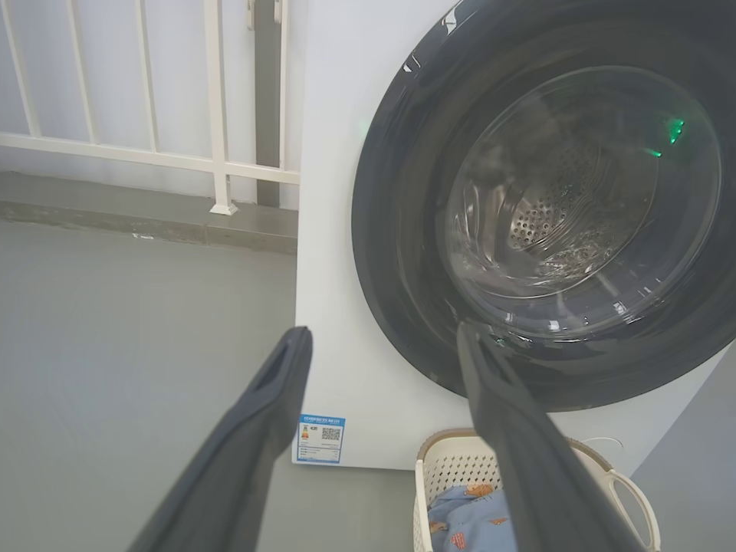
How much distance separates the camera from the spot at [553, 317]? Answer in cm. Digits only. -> 47.4
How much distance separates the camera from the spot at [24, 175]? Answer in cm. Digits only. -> 120.0
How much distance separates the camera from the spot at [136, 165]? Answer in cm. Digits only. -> 118.1
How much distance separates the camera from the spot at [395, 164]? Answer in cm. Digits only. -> 33.5
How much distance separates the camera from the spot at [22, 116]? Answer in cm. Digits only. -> 103.6
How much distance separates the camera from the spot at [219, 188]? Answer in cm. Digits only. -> 111.3
